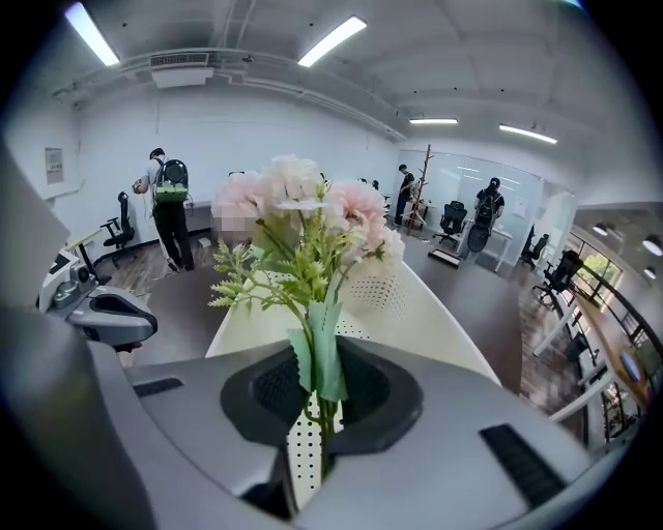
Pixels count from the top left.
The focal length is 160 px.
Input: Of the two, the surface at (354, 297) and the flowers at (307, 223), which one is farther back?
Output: surface at (354, 297)
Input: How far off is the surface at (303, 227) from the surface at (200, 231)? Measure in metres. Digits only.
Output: 3.56
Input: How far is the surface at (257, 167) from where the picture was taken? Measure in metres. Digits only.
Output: 2.80
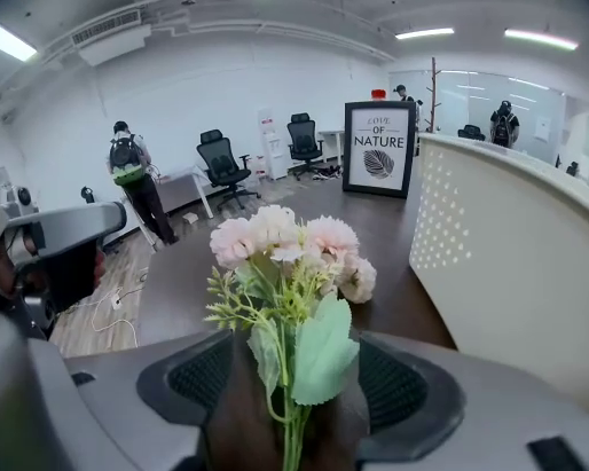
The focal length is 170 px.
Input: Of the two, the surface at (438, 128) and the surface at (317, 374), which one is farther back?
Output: surface at (438, 128)
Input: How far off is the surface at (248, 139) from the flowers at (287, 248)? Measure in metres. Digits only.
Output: 3.51
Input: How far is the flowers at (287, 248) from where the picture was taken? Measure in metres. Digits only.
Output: 0.13
